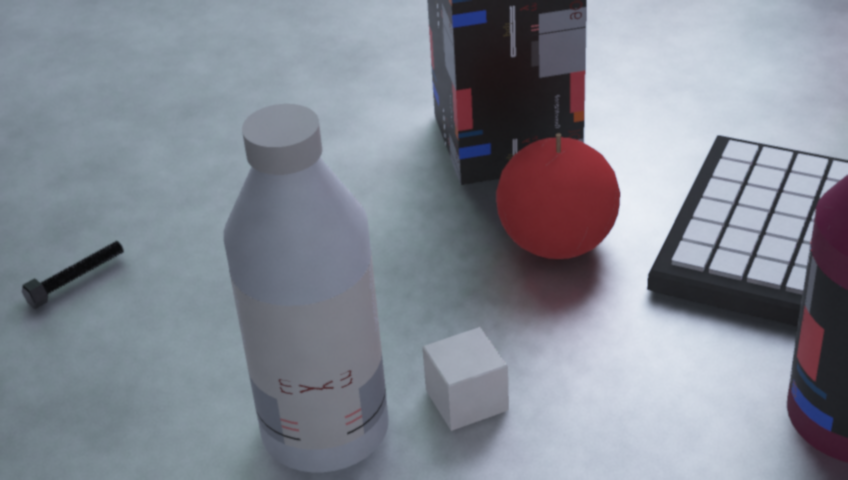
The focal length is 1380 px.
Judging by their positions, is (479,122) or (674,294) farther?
(479,122)

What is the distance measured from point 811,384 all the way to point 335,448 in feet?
0.683

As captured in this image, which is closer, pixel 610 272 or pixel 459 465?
pixel 459 465

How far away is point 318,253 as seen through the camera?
0.542 m

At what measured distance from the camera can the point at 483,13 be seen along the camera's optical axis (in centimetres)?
70.9

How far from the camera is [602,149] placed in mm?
794

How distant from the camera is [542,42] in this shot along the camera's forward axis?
2.385 ft

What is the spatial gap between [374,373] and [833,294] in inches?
7.69

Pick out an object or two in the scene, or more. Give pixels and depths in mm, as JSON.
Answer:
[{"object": "bottle", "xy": [305, 298], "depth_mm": 550}, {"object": "cube", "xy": [466, 378], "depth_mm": 613}]

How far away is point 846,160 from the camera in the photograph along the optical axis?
0.749 m

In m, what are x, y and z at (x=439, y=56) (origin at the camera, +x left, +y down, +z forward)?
(-0.009, -0.103, 0.771)

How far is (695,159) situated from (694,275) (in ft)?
0.392

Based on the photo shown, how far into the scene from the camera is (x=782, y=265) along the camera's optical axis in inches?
26.75

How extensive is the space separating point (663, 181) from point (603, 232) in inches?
3.45

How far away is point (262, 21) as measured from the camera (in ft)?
3.062

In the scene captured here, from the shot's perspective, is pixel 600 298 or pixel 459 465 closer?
pixel 459 465

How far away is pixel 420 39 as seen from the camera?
90.3cm

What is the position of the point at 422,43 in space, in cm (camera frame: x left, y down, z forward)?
(0.1, -12.8, 89.8)
